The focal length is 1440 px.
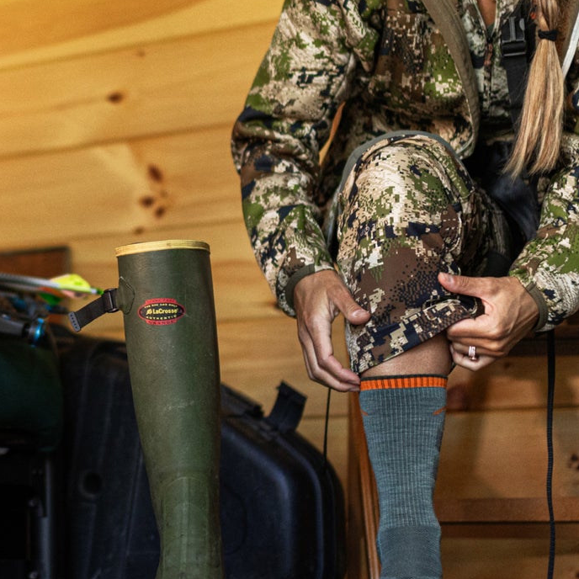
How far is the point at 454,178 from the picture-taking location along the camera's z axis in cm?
141

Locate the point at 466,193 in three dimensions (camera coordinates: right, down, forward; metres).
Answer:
(0.17, -0.09, 1.42)

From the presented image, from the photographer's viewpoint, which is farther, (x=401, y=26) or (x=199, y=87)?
(x=199, y=87)

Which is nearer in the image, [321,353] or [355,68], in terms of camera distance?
[321,353]

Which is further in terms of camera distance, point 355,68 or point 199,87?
point 199,87

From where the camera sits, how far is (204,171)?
2.30 meters

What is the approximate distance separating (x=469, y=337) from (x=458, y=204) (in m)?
0.16

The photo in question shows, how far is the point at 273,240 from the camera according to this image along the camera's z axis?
1.44 meters

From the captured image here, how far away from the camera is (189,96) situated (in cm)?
233

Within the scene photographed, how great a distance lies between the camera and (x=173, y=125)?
2335 millimetres

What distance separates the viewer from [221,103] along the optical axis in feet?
7.54

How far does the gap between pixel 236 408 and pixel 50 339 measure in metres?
0.25

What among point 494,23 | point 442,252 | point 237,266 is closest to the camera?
point 442,252

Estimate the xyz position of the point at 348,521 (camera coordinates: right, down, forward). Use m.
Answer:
(0.08, 0.33, 2.09)

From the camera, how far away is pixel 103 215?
2.38 metres

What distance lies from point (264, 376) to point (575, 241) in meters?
0.91

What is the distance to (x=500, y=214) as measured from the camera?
1.55 m

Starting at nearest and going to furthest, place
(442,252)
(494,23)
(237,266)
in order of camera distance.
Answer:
(442,252) → (494,23) → (237,266)

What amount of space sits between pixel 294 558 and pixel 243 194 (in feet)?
1.59

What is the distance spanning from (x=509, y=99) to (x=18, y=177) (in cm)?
116

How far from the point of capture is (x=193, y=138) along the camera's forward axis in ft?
7.60

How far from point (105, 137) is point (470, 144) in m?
0.98

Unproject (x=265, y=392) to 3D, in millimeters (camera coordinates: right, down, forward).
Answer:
(-37, 157, 2219)
